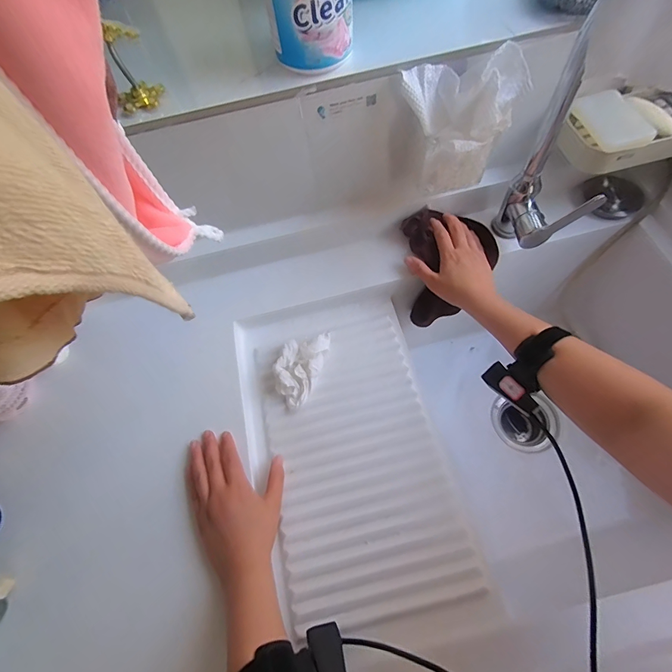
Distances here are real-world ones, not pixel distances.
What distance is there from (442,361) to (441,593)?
39.8cm

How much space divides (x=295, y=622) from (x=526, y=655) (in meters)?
0.22

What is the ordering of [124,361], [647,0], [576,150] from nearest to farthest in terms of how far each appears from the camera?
[647,0], [576,150], [124,361]

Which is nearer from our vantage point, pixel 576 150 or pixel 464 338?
pixel 576 150

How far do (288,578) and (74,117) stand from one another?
44.1 centimetres

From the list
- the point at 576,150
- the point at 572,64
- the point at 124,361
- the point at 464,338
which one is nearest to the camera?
the point at 572,64

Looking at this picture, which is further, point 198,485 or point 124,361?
point 124,361

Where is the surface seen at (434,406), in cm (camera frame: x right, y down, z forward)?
(17.7, 12.6, 67.7)

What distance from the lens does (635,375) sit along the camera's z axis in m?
0.36

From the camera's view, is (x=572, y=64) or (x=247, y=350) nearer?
(x=572, y=64)

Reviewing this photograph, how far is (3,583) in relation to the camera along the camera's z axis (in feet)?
1.33

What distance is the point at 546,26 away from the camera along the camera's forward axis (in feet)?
1.38

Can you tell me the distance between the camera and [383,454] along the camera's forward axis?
1.531ft

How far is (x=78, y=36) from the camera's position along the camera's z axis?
0.20m

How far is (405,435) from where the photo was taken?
473mm

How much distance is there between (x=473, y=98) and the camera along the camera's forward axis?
16.61 inches

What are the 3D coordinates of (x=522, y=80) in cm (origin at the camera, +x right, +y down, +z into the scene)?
(21.0, -28.7, 42.3)

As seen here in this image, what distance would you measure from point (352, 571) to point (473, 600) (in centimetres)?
12.4

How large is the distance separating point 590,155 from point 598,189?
0.447 feet

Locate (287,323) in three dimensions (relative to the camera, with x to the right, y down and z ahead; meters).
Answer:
(-0.074, -0.019, 0.576)

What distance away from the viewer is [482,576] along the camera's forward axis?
0.39m

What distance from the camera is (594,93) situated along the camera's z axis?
46.9 centimetres

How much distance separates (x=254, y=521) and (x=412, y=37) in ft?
2.35
